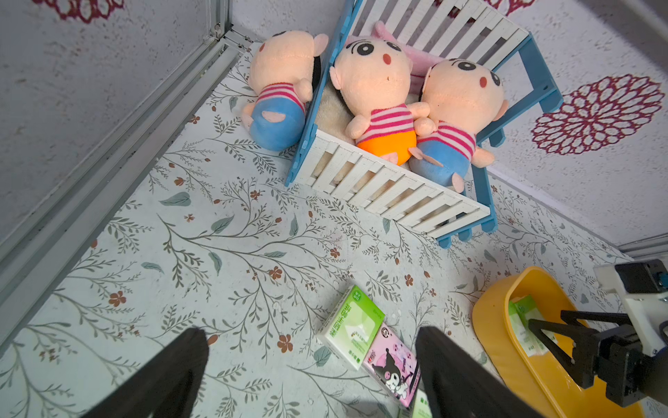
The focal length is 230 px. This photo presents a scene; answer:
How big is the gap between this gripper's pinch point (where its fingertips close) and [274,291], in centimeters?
20.3

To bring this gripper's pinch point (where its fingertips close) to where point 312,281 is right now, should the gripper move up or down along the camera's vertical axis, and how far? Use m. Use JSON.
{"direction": "down", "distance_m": 0.041}

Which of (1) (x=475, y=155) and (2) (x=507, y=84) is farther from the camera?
(2) (x=507, y=84)

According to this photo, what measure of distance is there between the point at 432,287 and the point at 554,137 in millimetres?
440

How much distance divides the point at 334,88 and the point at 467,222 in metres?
0.28

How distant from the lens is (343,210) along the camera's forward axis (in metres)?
0.36

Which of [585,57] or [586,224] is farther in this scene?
[586,224]

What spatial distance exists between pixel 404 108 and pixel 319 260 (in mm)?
232

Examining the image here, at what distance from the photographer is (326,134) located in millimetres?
283

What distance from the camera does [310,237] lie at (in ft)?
1.08

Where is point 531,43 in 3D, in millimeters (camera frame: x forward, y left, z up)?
(365, -333, 238)

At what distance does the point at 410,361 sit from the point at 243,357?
0.648 ft

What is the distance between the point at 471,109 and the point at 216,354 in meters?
0.42

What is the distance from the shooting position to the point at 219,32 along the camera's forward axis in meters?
0.45

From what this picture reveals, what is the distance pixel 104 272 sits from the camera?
239 mm

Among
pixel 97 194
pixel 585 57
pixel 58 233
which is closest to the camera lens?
pixel 58 233

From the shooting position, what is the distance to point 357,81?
12.13 inches

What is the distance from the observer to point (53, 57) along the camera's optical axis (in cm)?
23.2

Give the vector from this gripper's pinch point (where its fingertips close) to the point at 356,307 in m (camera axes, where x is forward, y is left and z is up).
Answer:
(0.192, -0.046, -0.065)

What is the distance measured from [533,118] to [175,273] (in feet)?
2.27

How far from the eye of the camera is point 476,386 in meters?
0.06

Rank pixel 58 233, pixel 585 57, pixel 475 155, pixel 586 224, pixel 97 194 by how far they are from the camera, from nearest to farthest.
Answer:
pixel 58 233, pixel 97 194, pixel 475 155, pixel 585 57, pixel 586 224

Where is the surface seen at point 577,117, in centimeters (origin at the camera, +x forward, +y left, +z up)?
(46.2, -51.2, 16.4)

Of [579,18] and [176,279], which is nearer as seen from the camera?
[176,279]

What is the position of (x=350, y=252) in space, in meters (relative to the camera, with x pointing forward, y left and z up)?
(0.341, -0.047, -0.061)

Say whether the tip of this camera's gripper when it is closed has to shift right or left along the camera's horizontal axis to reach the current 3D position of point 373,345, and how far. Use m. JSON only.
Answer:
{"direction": "right", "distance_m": 0.066}

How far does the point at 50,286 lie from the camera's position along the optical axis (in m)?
0.22
